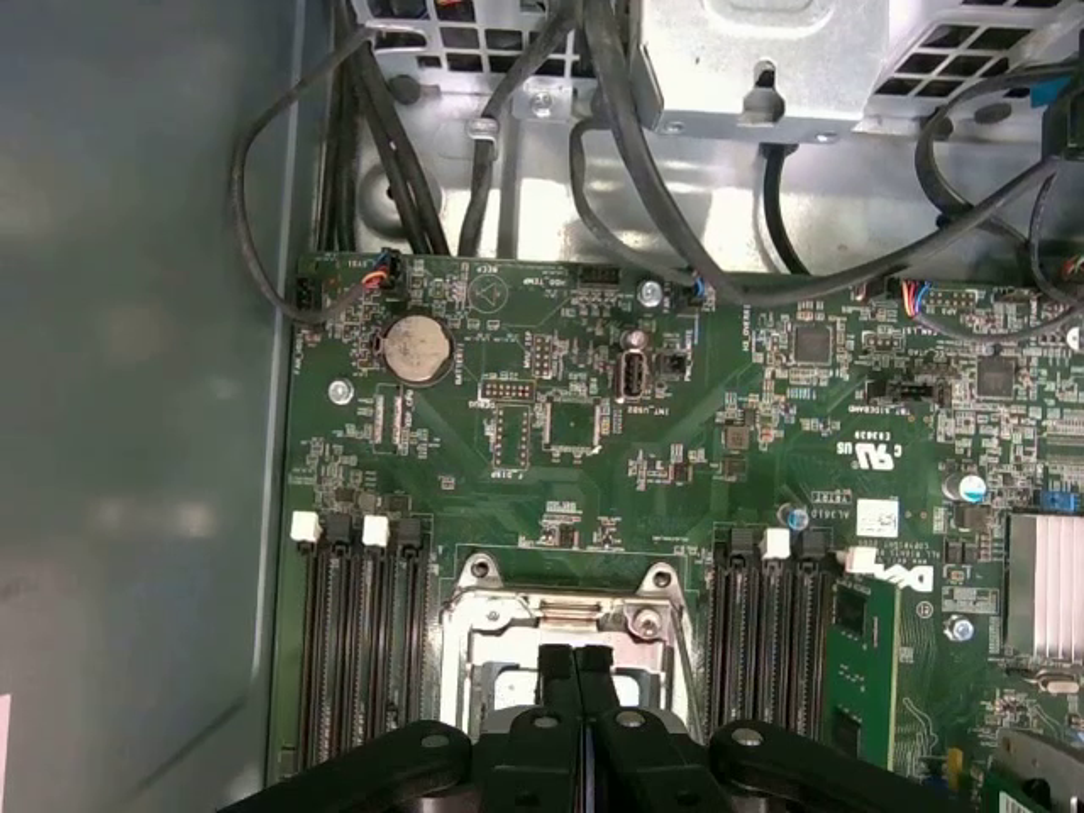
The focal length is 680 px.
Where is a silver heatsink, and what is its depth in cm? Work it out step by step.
Location: (1044, 630)
Endpoints: (1045, 515), (1045, 658)
Size in pixels = 658 - 515 = 143 px
Real size ≈ 4.2 cm
Depth = focal length * real size / size in pixels = 680 * 4.2 / 143 = 20.0 cm
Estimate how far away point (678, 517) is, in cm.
20.7
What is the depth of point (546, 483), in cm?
20.8
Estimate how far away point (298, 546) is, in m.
0.193
